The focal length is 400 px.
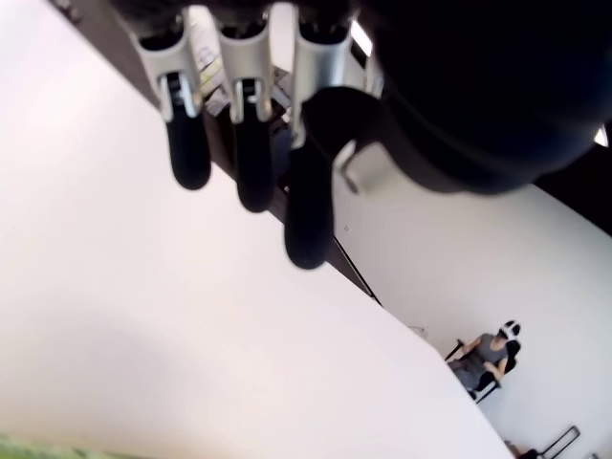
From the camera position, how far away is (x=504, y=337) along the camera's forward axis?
106.41 inches

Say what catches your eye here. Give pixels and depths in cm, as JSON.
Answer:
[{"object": "person", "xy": [487, 352], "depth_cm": 272.4}]

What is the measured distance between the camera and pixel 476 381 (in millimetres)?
2720

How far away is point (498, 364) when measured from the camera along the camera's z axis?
2.744 m
